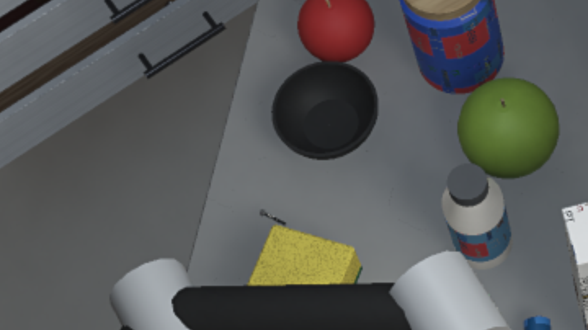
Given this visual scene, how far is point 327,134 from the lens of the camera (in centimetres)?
149.2

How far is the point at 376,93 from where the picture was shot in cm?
146.8

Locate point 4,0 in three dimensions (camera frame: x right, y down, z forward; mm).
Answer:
(-336, -191, 2130)

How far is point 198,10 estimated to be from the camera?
7.442 feet

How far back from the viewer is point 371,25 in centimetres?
149.4

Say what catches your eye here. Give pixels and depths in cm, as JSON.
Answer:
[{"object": "jar", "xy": [451, 17], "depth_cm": 138.0}]

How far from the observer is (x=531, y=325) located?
136.3cm

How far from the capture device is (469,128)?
140.1 centimetres

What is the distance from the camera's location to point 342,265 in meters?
1.398

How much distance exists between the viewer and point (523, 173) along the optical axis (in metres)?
1.409
